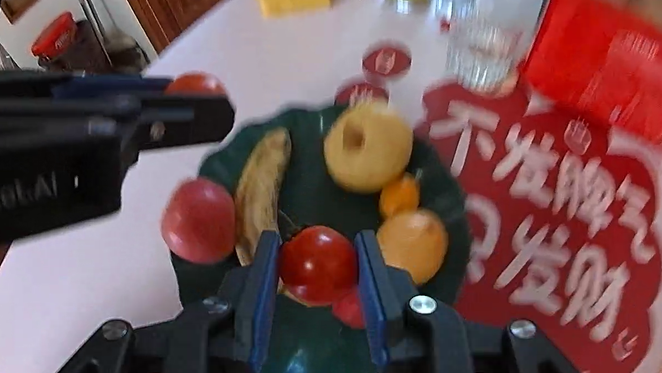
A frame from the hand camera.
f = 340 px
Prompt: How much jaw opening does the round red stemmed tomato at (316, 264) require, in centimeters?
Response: 2.5 cm

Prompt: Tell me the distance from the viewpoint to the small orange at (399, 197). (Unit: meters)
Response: 0.254 m

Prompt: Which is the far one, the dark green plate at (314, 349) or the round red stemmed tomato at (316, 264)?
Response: the dark green plate

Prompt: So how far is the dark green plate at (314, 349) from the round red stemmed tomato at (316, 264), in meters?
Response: 0.158 m

